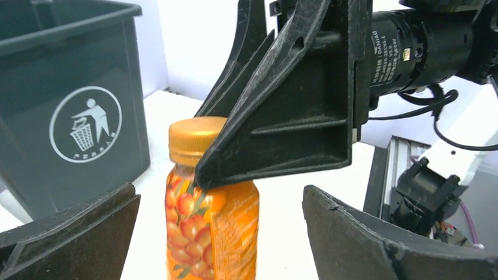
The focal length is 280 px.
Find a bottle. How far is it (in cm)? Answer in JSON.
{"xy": [212, 216], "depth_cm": 14.4}
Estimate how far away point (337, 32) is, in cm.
12.9
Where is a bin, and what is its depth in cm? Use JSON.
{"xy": [50, 117], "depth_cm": 39.1}
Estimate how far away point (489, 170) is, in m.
0.65
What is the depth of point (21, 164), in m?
0.39
